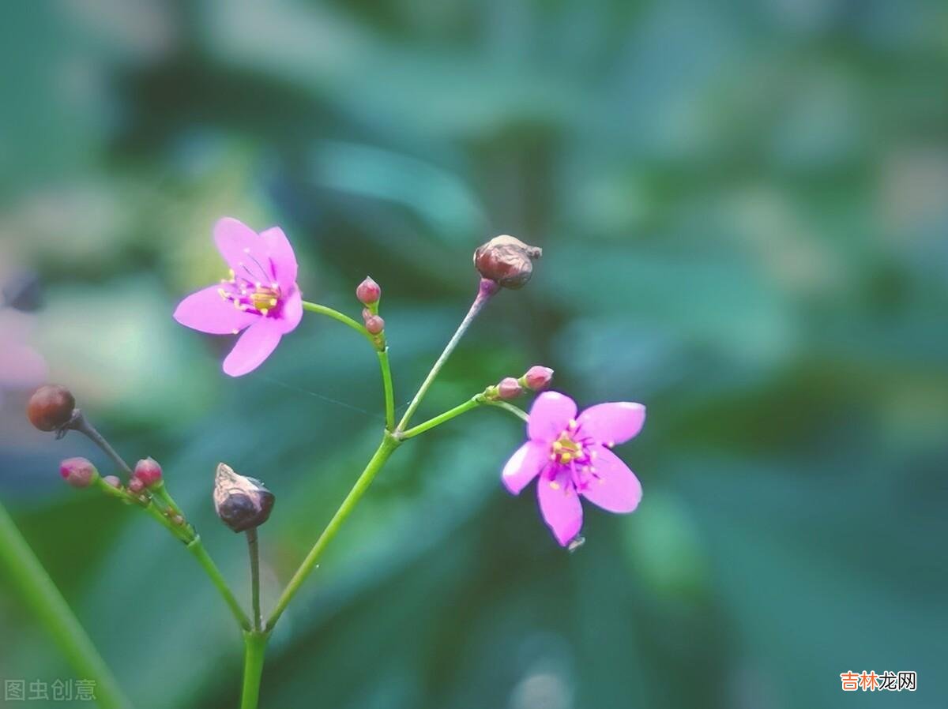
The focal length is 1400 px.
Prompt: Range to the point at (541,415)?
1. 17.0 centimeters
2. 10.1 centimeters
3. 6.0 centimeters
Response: 2

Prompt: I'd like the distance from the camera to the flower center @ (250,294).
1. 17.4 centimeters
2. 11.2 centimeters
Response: 2

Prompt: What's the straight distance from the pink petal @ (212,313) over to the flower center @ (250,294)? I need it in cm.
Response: 0.5 centimeters

